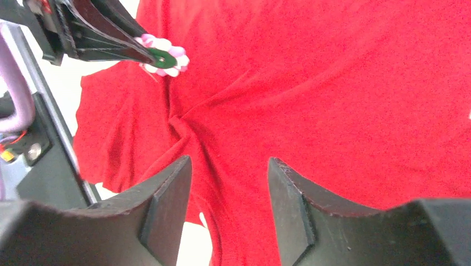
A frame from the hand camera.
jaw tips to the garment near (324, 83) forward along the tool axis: 13.4 centimetres
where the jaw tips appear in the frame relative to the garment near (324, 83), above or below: below
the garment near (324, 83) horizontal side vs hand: right
